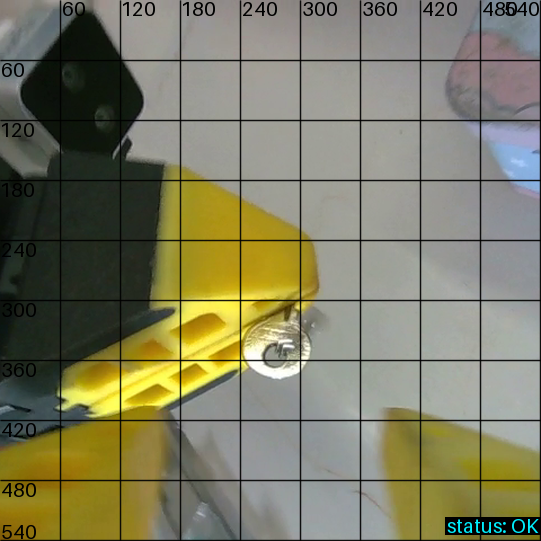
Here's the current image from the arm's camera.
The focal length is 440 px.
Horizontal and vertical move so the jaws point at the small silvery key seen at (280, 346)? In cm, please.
0.1cm right / 1.2cm up
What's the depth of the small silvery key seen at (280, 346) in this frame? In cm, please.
10.0cm
